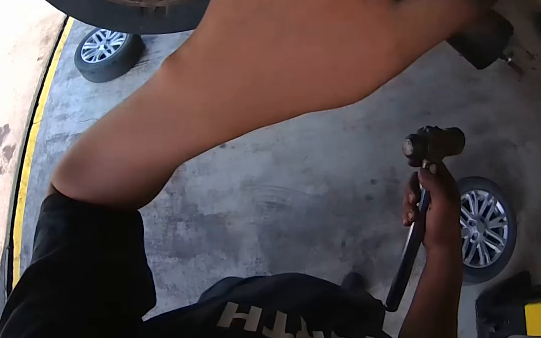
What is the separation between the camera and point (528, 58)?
2.021m

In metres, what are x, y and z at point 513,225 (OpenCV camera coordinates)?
(1.328, 0.361, 1.270)

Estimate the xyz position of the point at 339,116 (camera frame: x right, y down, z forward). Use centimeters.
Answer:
(37.2, -27.7, 161.2)

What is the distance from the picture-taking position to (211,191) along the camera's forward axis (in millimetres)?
1627

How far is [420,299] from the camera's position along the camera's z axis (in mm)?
390

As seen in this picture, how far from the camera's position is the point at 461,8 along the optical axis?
8.9 cm

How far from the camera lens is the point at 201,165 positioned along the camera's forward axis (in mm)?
1646

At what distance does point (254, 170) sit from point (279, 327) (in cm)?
139.5

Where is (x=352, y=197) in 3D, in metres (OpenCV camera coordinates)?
(0.433, 0.159, 1.584)

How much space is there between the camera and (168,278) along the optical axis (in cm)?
141.9

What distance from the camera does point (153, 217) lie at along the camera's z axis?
1.556 m

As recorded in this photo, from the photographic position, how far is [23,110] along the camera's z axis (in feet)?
6.218

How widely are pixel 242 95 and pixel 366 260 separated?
151.4cm

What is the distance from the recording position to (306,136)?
1.637m
